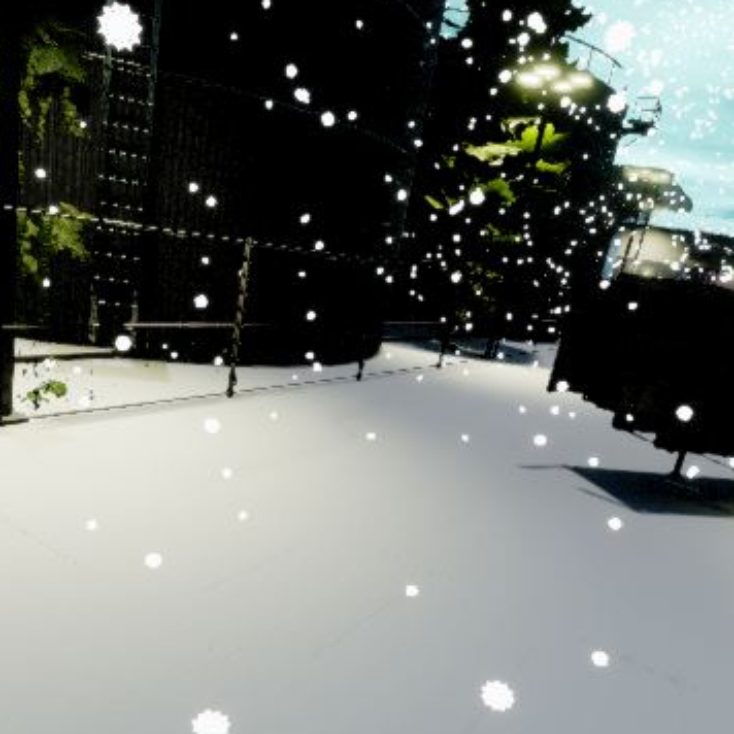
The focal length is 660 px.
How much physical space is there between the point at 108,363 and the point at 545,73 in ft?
59.5

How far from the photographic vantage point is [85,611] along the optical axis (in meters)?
5.50

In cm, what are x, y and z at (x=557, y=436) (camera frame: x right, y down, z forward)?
(445, 173, 1577)

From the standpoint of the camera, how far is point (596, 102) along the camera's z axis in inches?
1317

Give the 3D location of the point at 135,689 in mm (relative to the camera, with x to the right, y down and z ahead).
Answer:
(-1769, 2466, 4650)

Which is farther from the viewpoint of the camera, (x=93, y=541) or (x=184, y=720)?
(x=93, y=541)

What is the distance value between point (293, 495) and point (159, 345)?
7693mm

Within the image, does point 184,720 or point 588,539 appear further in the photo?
point 588,539

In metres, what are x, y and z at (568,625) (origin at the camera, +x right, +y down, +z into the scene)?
(2.15, 2.80, 6.93)

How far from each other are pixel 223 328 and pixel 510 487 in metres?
8.17

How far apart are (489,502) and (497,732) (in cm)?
547

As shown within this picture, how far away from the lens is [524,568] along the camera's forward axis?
8177mm

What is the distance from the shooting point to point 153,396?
12.3 m

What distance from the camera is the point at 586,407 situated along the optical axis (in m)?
20.2

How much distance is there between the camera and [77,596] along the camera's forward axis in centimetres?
569

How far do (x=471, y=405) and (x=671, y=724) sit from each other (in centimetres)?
1211

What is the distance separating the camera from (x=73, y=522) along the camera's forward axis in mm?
7094

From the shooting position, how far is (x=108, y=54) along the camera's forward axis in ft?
44.6

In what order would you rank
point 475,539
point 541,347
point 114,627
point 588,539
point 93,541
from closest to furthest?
point 114,627
point 93,541
point 475,539
point 588,539
point 541,347

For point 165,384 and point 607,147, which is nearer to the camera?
point 165,384

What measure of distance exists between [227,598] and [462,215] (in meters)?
23.5

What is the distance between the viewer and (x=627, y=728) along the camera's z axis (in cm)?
538

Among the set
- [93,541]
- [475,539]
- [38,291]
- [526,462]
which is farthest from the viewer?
[38,291]
